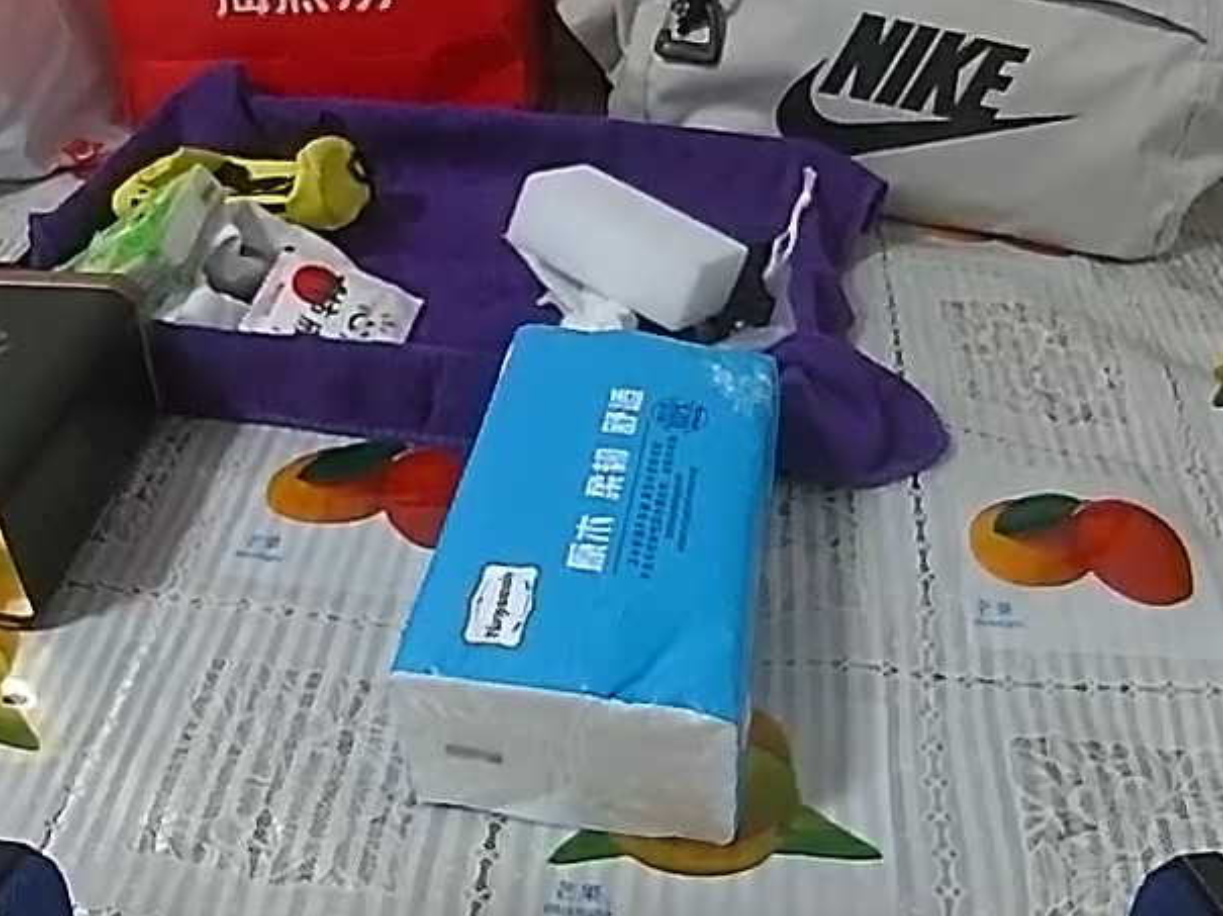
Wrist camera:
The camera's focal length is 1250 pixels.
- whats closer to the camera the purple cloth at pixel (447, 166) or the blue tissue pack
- the blue tissue pack
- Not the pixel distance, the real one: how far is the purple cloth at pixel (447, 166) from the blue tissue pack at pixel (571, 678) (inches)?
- about 14.7 inches
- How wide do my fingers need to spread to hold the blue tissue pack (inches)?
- about 3.4 inches
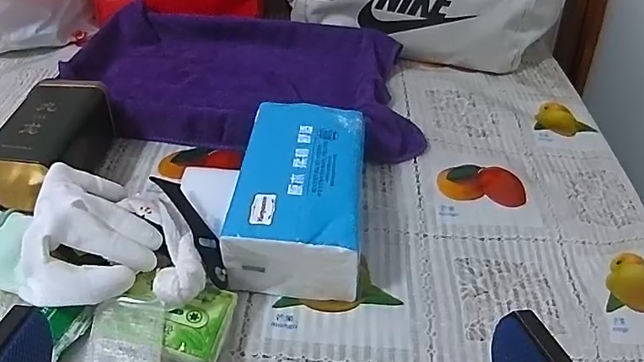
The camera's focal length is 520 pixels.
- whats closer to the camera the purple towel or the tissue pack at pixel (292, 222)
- the tissue pack
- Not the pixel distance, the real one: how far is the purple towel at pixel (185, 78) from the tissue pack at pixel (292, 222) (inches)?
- about 12.0 inches
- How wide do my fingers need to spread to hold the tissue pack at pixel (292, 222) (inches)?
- about 3.4 inches
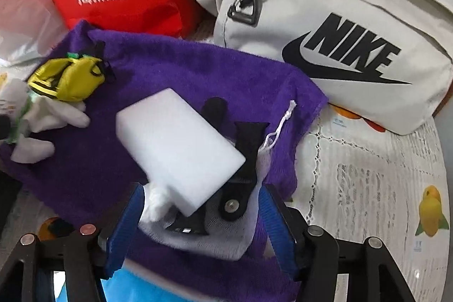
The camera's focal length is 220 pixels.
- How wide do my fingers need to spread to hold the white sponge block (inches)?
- about 2.2 inches
